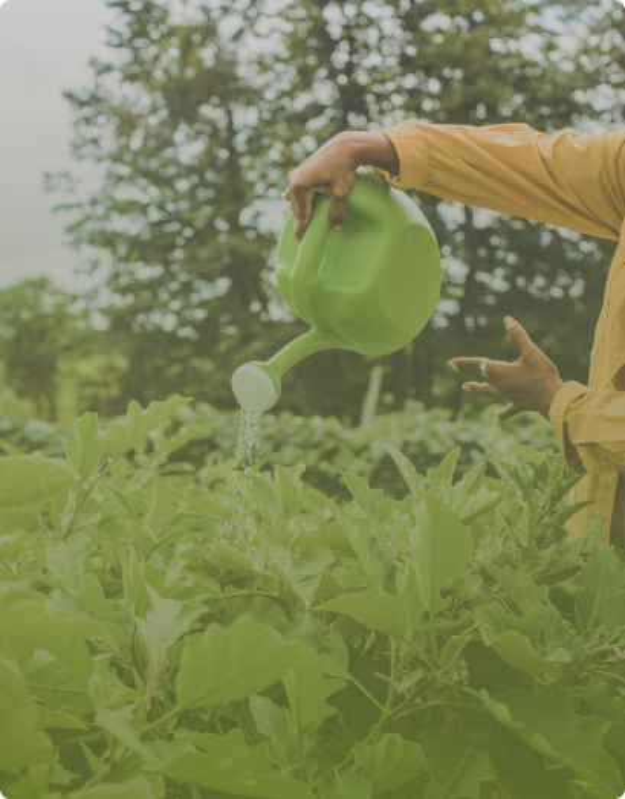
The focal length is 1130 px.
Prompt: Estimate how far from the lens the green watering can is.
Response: 1.97 m

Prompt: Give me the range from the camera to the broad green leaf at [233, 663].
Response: 1.09 m

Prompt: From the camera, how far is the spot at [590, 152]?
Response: 1.99 m

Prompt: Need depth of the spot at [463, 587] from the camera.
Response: 1.31 m

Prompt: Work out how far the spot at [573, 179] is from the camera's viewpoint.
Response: 2.04 m

